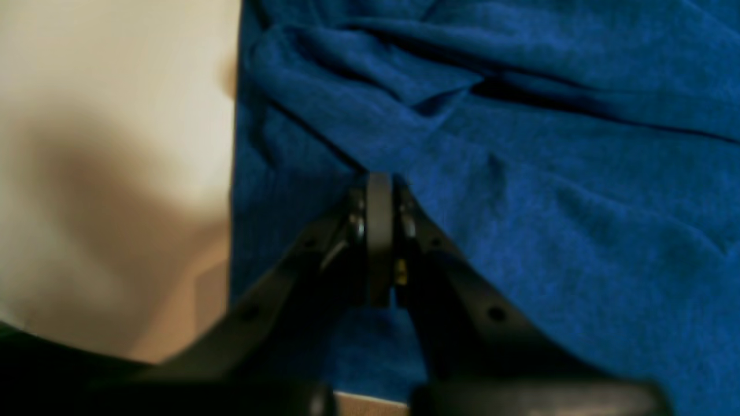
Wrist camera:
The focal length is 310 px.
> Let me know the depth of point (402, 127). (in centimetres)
12.2 cm.
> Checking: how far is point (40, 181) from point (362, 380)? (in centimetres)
17.1 cm.
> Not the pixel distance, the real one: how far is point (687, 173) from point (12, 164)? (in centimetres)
29.8 cm.
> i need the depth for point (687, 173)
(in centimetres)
12.9 cm.
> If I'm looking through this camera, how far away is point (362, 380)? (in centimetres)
13.2 cm.
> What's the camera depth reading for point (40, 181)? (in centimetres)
14.1 cm.
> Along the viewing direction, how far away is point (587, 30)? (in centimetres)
12.1 cm.
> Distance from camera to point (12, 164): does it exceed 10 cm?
Yes.
